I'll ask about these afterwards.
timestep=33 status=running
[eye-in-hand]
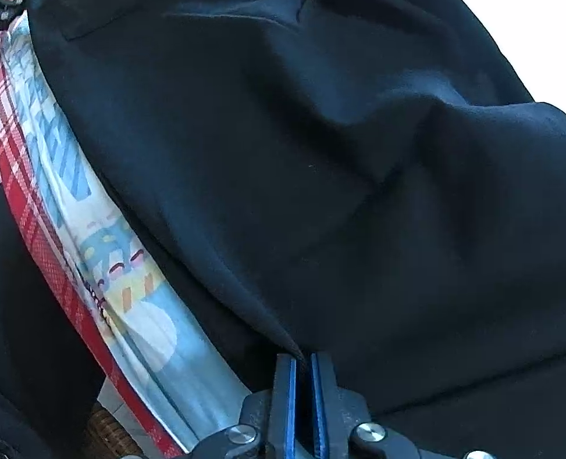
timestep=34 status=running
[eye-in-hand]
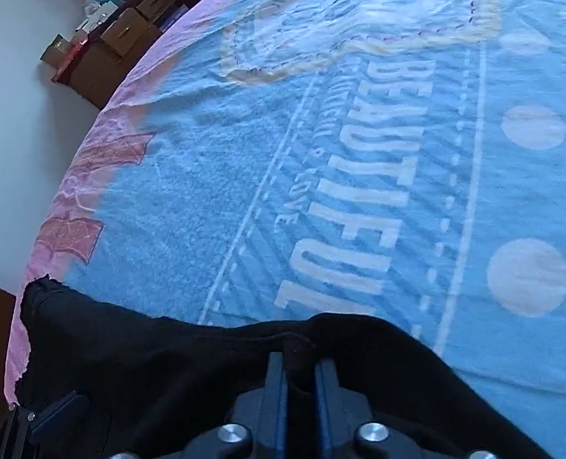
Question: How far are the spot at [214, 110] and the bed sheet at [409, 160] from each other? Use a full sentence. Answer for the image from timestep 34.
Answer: From the spot at [214, 110] to the bed sheet at [409, 160] it is 212 mm.

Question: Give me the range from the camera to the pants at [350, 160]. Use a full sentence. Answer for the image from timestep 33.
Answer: The camera sees the pants at [350, 160] at a depth of 141 mm.

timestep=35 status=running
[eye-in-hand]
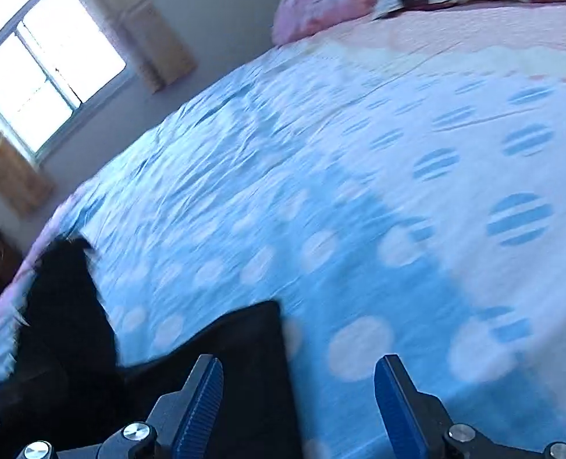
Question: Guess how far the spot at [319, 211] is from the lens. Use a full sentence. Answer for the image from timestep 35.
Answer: The spot at [319, 211] has a depth from the camera of 244 mm.

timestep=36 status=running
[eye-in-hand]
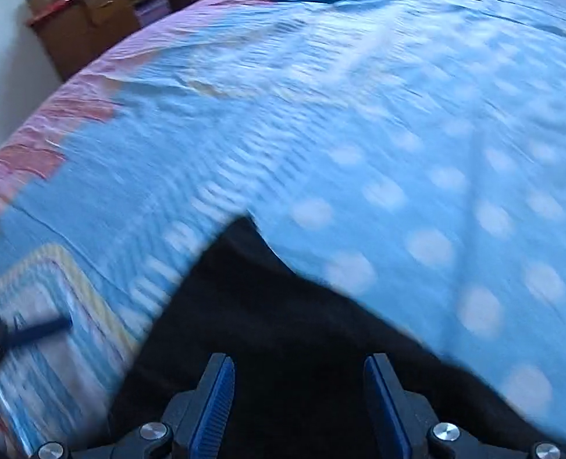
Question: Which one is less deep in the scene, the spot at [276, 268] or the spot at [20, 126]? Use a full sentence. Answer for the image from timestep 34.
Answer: Of the spot at [276, 268] and the spot at [20, 126], the lower depth value goes to the spot at [276, 268].

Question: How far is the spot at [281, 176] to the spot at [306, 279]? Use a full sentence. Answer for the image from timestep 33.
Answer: From the spot at [281, 176] to the spot at [306, 279] it is 44 mm.

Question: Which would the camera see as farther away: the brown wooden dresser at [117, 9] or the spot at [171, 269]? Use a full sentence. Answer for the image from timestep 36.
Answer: Comparing how far the brown wooden dresser at [117, 9] and the spot at [171, 269] are from the camera, the farther is the brown wooden dresser at [117, 9].

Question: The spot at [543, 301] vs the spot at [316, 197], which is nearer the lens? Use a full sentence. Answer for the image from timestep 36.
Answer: Depth-wise, of the spot at [543, 301] and the spot at [316, 197], the nearer is the spot at [543, 301].

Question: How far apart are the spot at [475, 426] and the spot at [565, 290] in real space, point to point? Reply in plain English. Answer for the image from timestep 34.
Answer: Straight-line distance, the spot at [475, 426] to the spot at [565, 290]: 55 mm.

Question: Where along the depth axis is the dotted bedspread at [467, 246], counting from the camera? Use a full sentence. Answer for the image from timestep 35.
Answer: By my estimate, the dotted bedspread at [467, 246] is 140 mm from the camera.

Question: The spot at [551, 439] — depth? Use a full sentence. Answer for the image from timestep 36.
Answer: From the lens, the spot at [551, 439] is about 125 mm away.

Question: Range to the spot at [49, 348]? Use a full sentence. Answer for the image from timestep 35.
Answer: The camera sees the spot at [49, 348] at a depth of 156 mm.

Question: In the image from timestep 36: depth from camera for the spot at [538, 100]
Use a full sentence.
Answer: The estimated depth of the spot at [538, 100] from the camera is 306 mm.

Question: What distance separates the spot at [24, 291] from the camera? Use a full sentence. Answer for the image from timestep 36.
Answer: The camera sees the spot at [24, 291] at a depth of 295 mm.

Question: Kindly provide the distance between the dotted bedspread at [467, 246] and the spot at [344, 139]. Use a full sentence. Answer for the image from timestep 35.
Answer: The actual distance between the dotted bedspread at [467, 246] and the spot at [344, 139] is close to 203 mm.

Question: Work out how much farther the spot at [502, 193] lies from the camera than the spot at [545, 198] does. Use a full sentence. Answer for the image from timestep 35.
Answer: The depth offset of the spot at [502, 193] relative to the spot at [545, 198] is 20 mm.

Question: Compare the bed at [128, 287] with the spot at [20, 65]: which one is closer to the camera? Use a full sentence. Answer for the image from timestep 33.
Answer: Of the two, the bed at [128, 287] and the spot at [20, 65], the one nearest the camera is the bed at [128, 287].

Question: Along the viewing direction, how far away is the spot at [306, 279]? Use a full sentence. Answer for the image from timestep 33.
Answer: The distance from the camera to the spot at [306, 279] is 131 mm.

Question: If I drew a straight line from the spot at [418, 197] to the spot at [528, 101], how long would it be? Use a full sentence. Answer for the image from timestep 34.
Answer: The vector from the spot at [418, 197] to the spot at [528, 101] has a length of 78 mm.

